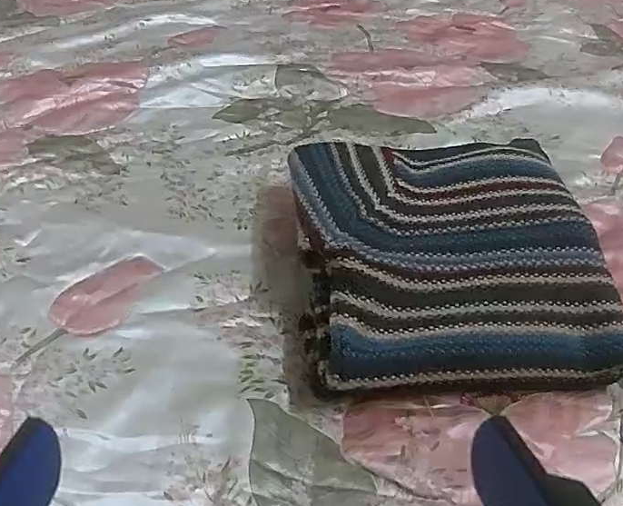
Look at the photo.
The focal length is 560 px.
Query: Please tell me the depth of the point at (109,214) as seen from the camera. Answer in centimeters. Answer in a sentence.
Result: The depth at the point at (109,214) is 50.4 cm.
Query: Is the point at (619,54) or is the point at (46,356) the farther one from the camera? Answer in a sentence.
Result: Between the point at (619,54) and the point at (46,356), the greater distance from the camera belongs to the point at (619,54).
Query: Tell me the distance from the camera to the point at (620,49). Answer in centimeters. Answer in a sentence.
Result: The point at (620,49) is at a depth of 85.4 cm.
